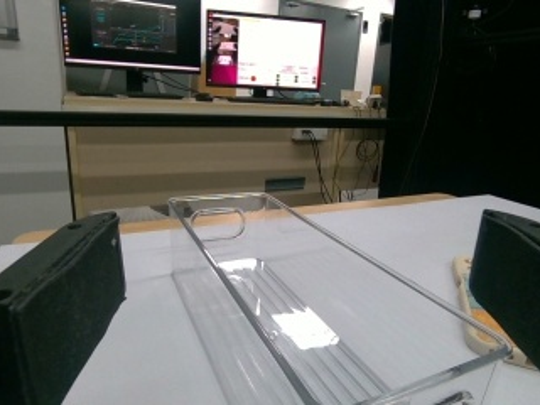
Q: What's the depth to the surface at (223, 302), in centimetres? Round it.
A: 19 centimetres
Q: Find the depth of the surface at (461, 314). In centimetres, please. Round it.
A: 17 centimetres
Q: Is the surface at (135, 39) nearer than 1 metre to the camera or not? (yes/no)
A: no
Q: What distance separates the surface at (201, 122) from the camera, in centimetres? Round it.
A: 117 centimetres
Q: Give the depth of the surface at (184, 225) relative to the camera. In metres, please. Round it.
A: 0.26 metres
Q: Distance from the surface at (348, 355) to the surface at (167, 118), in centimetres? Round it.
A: 101 centimetres
